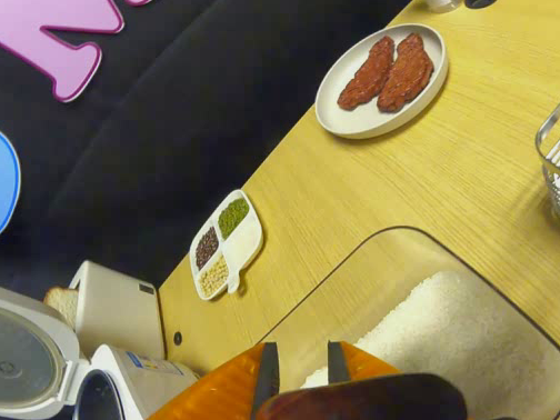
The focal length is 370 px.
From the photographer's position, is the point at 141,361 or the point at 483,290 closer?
the point at 483,290

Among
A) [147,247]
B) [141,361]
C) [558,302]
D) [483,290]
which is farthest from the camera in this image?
[147,247]

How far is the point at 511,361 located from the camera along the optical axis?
18.0 centimetres

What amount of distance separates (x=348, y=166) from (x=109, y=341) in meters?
0.44

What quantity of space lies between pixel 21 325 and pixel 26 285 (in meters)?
0.41

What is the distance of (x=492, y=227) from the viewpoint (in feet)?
0.80

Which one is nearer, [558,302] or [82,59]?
[558,302]

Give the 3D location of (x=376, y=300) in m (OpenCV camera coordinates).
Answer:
(0.082, 0.090, 0.292)

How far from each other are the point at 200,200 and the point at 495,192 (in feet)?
1.79

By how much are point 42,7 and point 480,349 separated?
2.461ft

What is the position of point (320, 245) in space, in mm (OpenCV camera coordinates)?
(44, 44, 390)

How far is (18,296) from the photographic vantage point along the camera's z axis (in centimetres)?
29.9

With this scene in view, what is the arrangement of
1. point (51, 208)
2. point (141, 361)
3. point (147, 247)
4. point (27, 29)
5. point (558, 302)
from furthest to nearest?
point (147, 247), point (51, 208), point (27, 29), point (141, 361), point (558, 302)

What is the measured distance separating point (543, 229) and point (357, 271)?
175 millimetres

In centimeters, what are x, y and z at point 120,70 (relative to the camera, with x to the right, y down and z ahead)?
(-27.0, -25.8, 51.2)

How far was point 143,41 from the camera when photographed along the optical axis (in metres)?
0.50

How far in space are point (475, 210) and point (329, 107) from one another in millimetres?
288

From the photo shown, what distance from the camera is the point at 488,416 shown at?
17.0cm

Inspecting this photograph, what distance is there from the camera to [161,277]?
0.75 metres

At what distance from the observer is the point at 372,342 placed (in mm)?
270

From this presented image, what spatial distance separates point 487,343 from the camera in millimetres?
199

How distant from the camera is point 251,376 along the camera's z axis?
0.382 feet

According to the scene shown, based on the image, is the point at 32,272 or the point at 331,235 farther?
the point at 32,272
